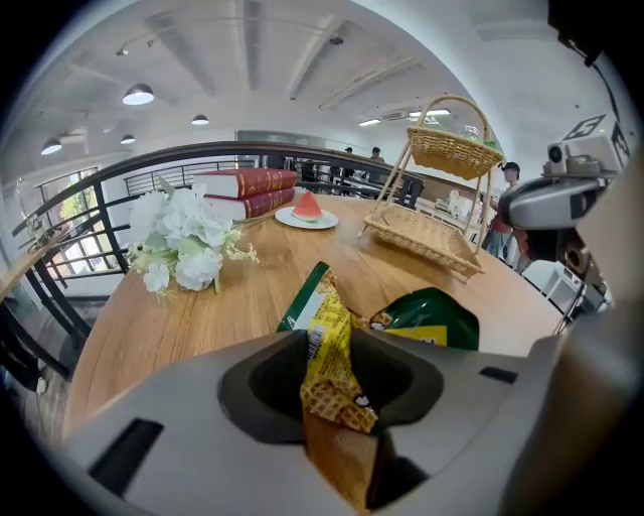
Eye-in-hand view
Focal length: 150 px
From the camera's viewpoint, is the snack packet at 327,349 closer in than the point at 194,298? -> yep
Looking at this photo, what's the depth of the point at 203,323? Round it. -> 11 cm
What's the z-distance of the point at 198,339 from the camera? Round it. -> 10 cm
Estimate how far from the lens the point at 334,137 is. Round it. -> 465 cm
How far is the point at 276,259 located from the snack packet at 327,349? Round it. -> 15 cm
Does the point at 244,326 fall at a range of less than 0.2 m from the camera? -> yep
